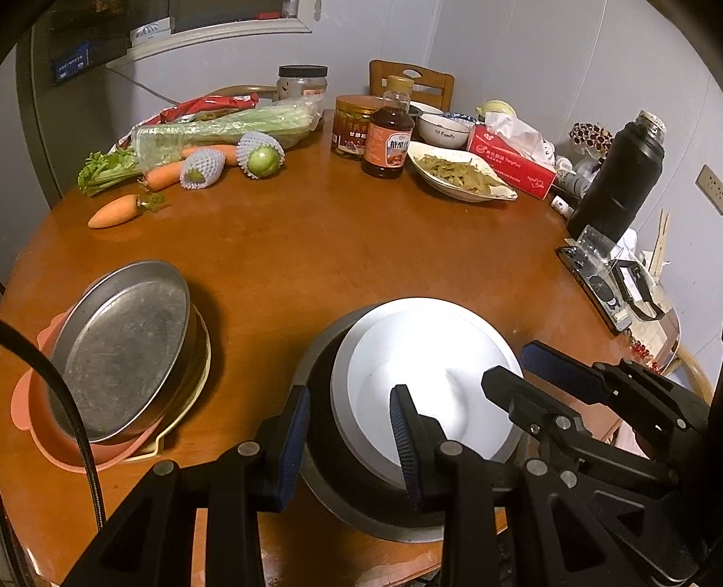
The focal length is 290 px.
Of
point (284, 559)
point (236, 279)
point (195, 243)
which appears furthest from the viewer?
point (195, 243)

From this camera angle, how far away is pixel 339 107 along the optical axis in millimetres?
378

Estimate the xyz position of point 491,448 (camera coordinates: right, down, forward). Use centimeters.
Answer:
(6.6, 7.6, 12.0)

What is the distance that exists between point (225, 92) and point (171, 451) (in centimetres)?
133.7

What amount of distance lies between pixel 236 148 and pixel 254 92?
1.01 metres

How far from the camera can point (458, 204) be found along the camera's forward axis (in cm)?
38.7

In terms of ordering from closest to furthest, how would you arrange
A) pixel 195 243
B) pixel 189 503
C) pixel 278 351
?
1. pixel 189 503
2. pixel 278 351
3. pixel 195 243

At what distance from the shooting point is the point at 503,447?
4.57 inches

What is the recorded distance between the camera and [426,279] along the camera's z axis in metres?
0.28

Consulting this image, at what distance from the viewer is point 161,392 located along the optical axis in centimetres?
11.1

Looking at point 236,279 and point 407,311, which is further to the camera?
point 236,279

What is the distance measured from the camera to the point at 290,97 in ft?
1.42

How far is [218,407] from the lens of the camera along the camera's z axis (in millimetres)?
167

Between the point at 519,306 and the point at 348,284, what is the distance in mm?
181

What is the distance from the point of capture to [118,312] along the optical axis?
0.546ft

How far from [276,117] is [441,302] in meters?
0.37

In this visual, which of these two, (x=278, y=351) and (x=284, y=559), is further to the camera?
(x=278, y=351)

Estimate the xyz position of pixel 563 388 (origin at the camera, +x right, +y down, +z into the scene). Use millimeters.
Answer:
(114, 50, 127)

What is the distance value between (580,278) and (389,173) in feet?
1.02

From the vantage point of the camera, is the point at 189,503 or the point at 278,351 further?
the point at 278,351

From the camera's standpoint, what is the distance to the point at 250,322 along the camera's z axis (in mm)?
214

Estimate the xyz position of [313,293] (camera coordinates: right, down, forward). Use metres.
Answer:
(-0.040, -0.001, 0.242)

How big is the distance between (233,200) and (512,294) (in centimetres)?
33.8
